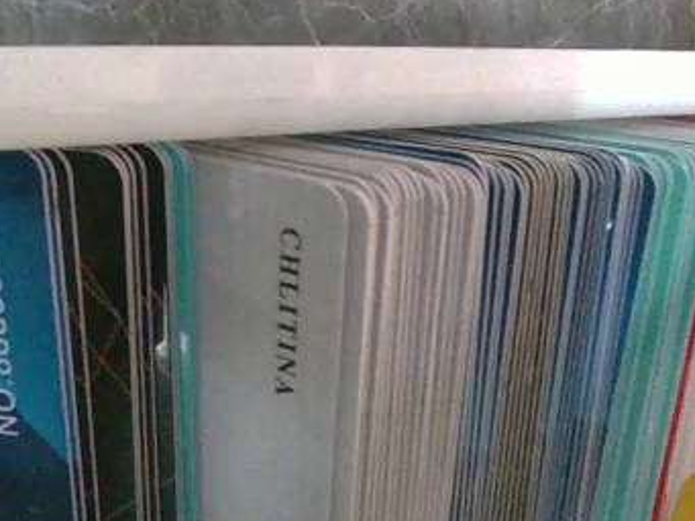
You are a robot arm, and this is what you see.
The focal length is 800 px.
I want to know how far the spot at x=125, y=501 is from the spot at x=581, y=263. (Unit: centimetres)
Best guess: 5.7 cm.
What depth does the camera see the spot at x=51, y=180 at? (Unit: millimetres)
70 mm or so.
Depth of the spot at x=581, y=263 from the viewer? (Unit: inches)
Depth: 3.6 in.
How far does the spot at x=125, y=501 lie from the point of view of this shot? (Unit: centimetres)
That's 8.6 cm.
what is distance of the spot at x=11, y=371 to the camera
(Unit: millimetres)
It's 78 mm away.
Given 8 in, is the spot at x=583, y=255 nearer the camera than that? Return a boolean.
true
